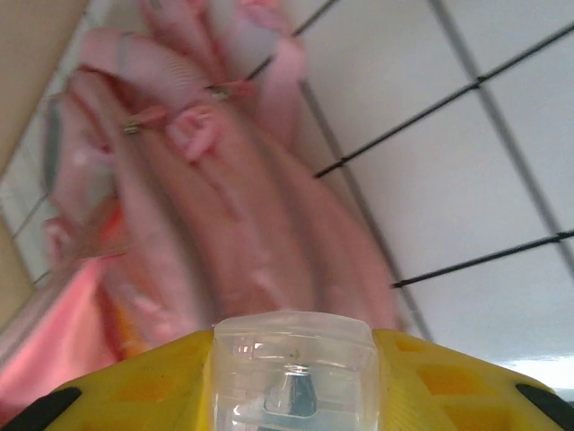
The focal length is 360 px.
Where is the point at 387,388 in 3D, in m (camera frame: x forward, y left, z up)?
(0.073, -0.021, -0.035)

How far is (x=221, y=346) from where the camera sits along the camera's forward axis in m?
0.09

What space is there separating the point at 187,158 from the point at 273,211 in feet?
0.25

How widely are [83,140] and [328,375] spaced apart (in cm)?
29.9

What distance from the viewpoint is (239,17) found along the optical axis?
287 mm

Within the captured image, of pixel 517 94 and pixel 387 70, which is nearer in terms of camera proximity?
pixel 517 94

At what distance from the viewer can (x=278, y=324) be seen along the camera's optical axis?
0.10 m

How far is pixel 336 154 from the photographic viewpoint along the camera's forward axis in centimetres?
26.7

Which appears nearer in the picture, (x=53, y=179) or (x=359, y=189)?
(x=359, y=189)

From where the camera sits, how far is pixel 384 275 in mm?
247

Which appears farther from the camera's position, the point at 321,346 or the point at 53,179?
the point at 53,179

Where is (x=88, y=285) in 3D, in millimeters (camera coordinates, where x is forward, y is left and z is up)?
(224, 126, -42)

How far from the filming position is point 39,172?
56.6 centimetres

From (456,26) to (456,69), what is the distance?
0.94 inches

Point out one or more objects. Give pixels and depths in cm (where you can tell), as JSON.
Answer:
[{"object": "bag", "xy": [188, 215], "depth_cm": 21.3}, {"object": "small clear plastic container", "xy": [294, 364]}]

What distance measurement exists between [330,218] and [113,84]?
9.14 inches

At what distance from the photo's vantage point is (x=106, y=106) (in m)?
0.29

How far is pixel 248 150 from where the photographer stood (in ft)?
0.77
